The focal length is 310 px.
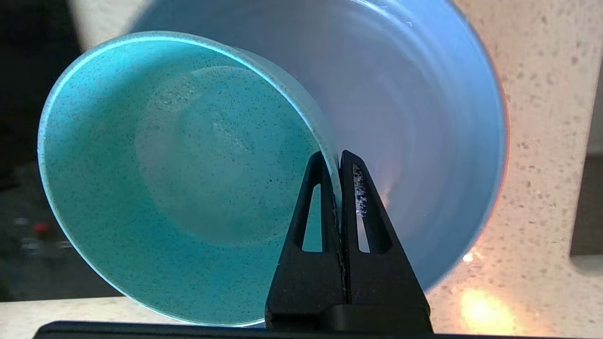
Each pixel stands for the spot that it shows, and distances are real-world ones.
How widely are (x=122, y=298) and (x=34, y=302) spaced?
0.218 ft

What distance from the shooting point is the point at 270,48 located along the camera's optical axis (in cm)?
17.0

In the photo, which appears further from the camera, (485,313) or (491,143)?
(485,313)

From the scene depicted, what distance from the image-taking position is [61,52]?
176 mm

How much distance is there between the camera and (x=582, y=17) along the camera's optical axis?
16.1 cm

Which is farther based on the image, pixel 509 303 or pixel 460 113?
pixel 509 303

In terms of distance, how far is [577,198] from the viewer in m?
0.188

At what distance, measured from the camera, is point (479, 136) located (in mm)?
159

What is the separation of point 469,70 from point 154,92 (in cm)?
15.9

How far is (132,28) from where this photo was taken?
0.166m

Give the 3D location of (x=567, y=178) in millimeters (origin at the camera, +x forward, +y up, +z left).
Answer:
(185, -3, -163)

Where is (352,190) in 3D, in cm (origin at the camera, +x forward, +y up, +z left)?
(10.9, -0.6, -1.8)

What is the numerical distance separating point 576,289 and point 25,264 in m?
0.381

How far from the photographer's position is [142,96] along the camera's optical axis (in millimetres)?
155

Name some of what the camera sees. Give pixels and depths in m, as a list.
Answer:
- teal bowl [179,179]: 0.179 m
- grey-blue plate [414,118]: 0.171 m

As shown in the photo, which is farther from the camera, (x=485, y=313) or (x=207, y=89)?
(x=485, y=313)

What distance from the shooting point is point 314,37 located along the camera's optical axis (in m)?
0.165

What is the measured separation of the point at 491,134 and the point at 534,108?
4.5 centimetres
